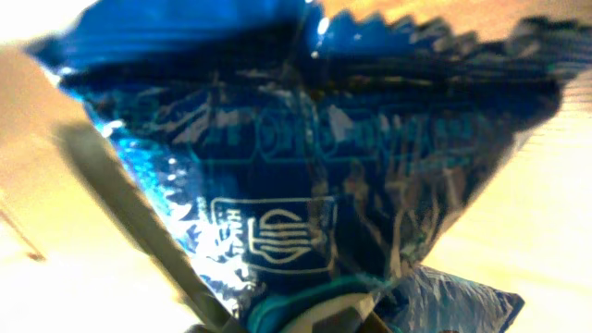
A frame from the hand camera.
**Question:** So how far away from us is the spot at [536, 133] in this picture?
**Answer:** 16.4 cm.

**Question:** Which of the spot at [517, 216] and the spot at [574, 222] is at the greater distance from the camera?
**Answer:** The spot at [517, 216].

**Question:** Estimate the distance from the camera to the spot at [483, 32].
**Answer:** 15.7 cm.

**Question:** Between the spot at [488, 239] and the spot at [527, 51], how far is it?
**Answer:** 16.3 cm.

